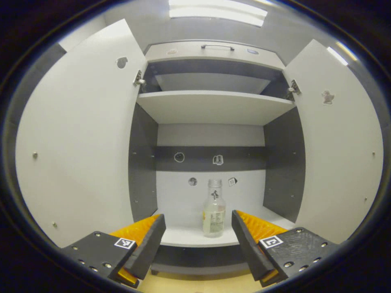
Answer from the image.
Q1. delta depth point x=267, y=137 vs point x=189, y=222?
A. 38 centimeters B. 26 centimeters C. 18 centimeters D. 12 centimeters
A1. D. 12 centimeters

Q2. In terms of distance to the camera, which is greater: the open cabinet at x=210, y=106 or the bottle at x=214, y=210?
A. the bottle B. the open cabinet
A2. B. the open cabinet

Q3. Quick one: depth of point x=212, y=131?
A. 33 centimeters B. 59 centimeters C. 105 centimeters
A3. B. 59 centimeters

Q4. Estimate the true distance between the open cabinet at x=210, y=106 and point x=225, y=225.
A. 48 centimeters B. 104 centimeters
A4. A. 48 centimeters

